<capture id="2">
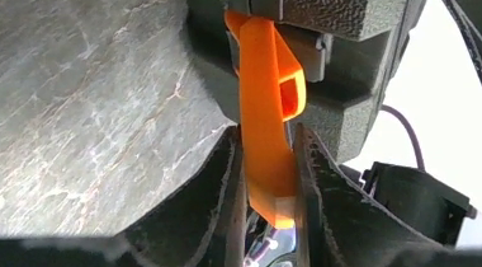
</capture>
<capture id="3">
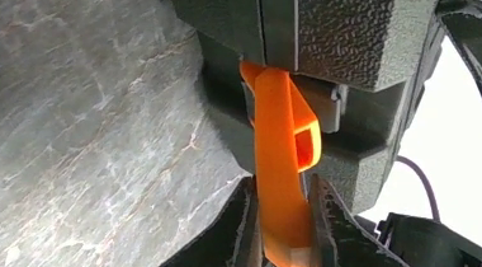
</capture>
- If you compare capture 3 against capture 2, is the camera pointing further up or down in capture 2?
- down
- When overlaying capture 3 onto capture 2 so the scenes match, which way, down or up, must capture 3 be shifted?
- up
